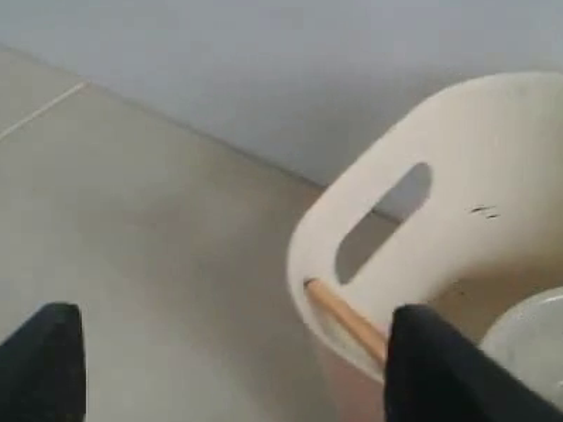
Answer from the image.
Q: The spot at (196, 95) — depth? (Unit: cm) No need to be exact.
A: 52
Q: The spot at (37, 222) — depth? (Unit: cm) No need to be exact.
A: 51
Q: The spot at (136, 260) — depth? (Unit: cm) No need to be exact.
A: 46
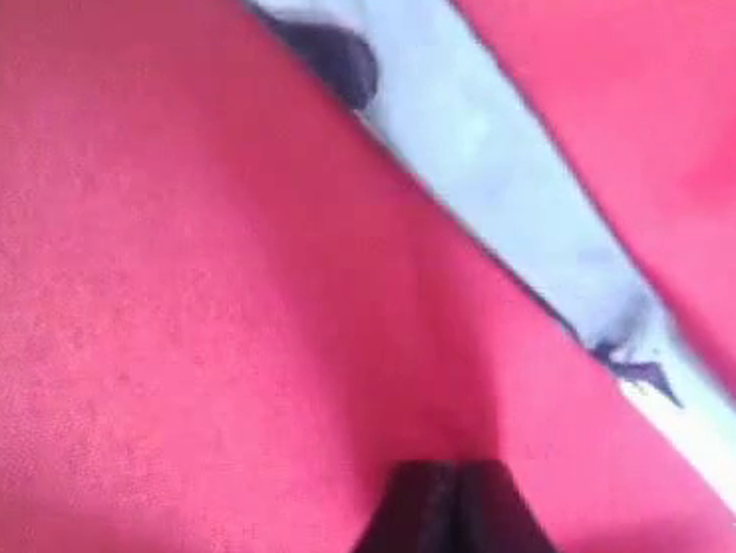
Q: The spot at (291, 388) — depth? (Unit: cm) No need to be exact.
A: 11
Q: The spot at (689, 349) — depth? (Unit: cm) No need to be exact.
A: 12
Q: The spot at (402, 390) — depth? (Unit: cm) No need to be exact.
A: 12
